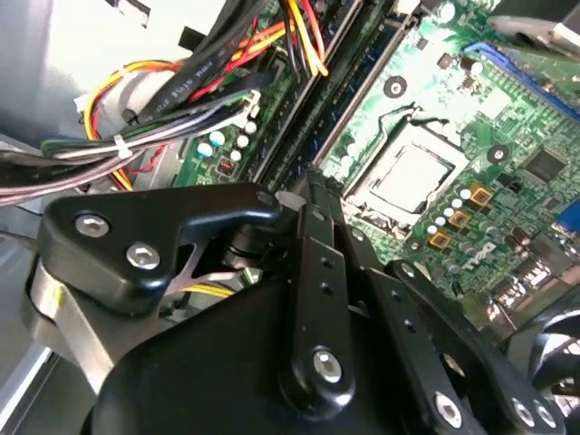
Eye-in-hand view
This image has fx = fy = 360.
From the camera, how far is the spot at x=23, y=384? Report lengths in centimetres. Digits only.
29.2
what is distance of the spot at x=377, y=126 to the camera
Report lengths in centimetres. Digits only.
19.3
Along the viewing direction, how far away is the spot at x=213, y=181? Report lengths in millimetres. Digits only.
209
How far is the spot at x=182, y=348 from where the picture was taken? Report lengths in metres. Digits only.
0.061
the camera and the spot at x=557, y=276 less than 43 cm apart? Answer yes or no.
Yes
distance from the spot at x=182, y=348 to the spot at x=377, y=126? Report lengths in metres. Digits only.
0.163
